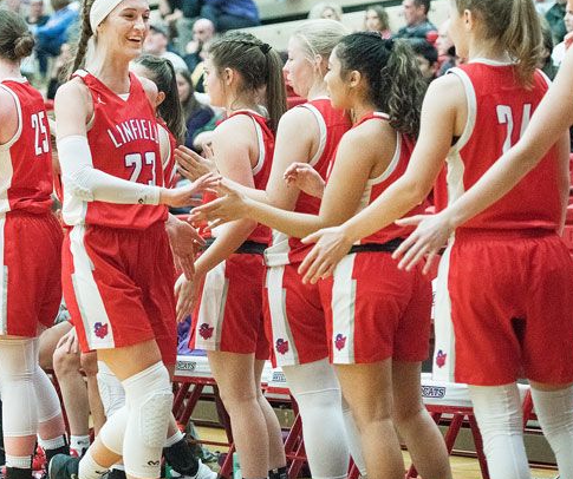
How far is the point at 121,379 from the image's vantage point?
3805mm

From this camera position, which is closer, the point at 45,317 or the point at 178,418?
the point at 45,317

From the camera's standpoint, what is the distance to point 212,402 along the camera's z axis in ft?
23.2

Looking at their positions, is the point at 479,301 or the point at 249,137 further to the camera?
the point at 249,137

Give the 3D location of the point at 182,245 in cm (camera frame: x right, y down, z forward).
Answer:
(-34, 2, 404)

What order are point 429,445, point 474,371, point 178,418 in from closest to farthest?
point 474,371 < point 429,445 < point 178,418

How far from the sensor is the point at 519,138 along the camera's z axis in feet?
10.8

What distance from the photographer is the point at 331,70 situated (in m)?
3.78

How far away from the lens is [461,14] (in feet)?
10.8

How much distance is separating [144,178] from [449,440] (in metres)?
1.59

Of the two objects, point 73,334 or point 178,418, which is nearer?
point 73,334

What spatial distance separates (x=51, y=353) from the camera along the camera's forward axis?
18.3ft

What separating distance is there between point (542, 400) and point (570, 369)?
0.12 m

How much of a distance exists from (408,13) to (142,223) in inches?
220

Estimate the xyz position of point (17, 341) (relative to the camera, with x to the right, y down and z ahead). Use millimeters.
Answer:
(-1017, 386, 4593)

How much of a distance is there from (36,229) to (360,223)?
1.68 metres

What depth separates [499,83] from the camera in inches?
128

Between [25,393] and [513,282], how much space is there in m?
2.17

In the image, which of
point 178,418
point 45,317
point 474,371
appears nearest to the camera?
point 474,371

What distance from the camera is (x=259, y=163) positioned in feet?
13.8

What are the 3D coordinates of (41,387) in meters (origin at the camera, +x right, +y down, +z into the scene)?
(-0.97, 0.59, 4.83)

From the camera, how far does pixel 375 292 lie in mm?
3619

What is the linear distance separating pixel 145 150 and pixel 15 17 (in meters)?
1.08
